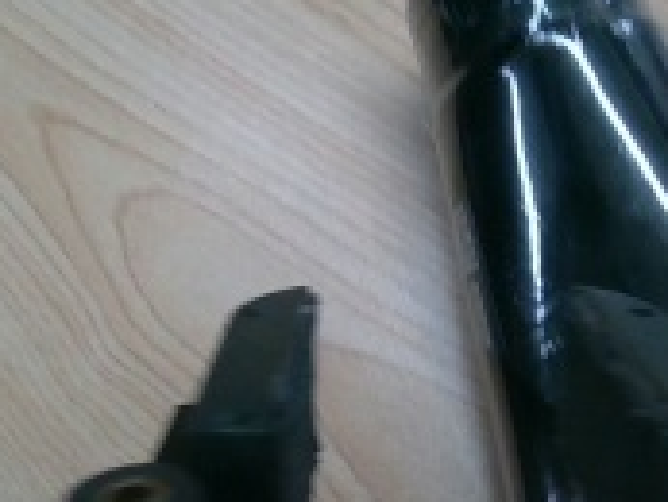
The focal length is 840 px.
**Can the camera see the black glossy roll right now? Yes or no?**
yes

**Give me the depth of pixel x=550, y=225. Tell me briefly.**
Looks like 0.111 metres.

